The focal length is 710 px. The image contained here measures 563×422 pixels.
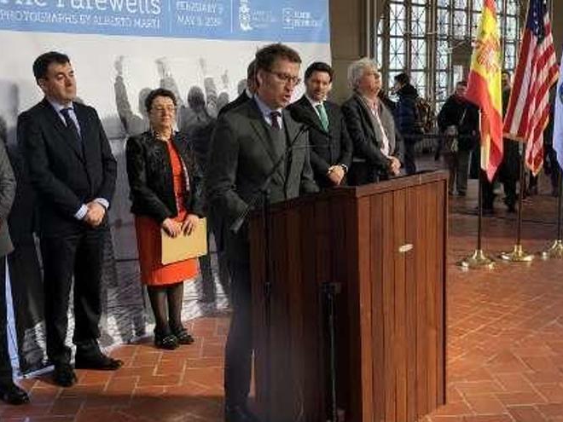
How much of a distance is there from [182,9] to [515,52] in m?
17.9

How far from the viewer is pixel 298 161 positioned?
118 inches

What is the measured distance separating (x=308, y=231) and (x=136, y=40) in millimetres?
2131

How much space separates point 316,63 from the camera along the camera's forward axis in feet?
15.5

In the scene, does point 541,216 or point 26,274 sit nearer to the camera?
point 26,274

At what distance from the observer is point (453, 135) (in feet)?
29.8

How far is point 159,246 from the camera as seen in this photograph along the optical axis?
4165 millimetres

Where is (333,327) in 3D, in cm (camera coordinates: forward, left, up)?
(257, -19, -42)

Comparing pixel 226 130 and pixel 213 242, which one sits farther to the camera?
pixel 213 242

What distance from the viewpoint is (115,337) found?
439 cm

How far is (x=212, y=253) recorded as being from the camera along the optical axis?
4.92m

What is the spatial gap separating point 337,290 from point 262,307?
0.44 meters

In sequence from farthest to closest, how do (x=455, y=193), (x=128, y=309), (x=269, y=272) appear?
(x=455, y=193), (x=128, y=309), (x=269, y=272)

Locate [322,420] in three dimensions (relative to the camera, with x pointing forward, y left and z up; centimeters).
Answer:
(282, -16, -83)

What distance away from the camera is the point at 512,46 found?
20235mm

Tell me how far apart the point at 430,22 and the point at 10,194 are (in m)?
15.4

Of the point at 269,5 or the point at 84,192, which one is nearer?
the point at 84,192

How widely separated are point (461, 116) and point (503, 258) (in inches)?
139

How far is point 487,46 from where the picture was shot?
5.93m

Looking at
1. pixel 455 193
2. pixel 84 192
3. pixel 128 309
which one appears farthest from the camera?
pixel 455 193

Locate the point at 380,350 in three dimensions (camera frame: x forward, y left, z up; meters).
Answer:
(2.71, -0.38, -0.53)

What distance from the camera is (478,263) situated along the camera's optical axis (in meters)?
6.22

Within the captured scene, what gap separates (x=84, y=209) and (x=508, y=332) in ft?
8.86
